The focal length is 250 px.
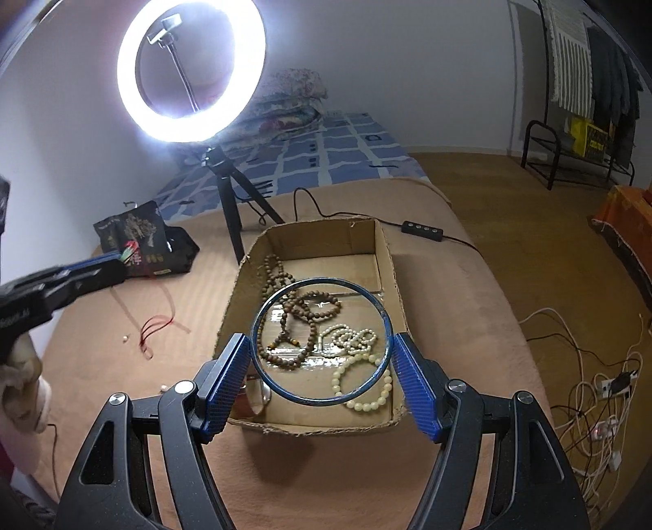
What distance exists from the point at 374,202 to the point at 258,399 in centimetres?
40.4

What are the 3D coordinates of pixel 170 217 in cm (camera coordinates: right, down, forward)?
(-44.4, -15.9, 63.6)

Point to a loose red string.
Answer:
(153, 328)

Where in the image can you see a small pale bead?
(126, 337)

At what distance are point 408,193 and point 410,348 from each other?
46.0 cm

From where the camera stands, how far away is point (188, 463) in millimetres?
42

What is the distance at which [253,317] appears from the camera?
0.296 metres

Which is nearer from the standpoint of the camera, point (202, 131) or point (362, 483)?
point (362, 483)

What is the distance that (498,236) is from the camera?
80.9cm

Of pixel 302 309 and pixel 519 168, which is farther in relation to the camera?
pixel 519 168

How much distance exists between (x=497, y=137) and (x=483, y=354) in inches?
74.76

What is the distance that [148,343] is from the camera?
12.34 inches

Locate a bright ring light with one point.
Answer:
(192,69)

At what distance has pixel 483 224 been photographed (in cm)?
87.1

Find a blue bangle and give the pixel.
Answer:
(254, 340)

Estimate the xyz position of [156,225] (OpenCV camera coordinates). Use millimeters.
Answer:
(-284, -79, 362)

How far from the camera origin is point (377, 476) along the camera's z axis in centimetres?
16.6

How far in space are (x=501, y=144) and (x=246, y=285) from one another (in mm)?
2042

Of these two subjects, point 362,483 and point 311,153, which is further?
point 311,153

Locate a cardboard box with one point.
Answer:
(393, 261)

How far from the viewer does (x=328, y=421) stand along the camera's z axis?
20.7 cm

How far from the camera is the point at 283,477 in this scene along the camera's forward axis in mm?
176

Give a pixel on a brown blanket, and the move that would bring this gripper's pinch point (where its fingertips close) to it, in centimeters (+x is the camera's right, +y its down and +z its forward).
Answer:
(440, 285), offset (15.9, -1.7, 17.8)
